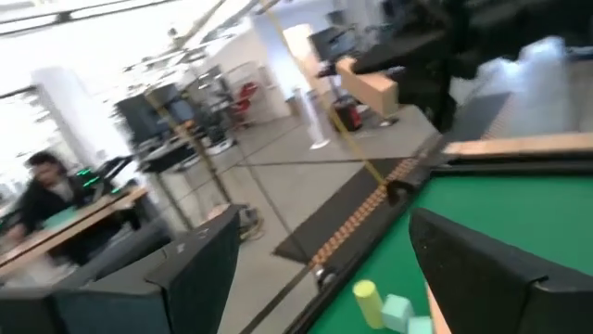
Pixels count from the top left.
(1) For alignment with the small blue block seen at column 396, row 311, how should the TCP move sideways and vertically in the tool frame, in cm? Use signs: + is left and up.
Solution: [-11.2, -24.0]
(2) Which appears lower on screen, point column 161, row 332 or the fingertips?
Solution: point column 161, row 332
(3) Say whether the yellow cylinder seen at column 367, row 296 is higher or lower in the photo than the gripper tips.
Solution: lower
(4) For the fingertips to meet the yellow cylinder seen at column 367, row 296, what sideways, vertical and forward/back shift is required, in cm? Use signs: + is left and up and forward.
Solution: [-7.6, -22.5, 20.6]
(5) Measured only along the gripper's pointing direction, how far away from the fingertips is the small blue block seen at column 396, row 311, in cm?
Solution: 19.7
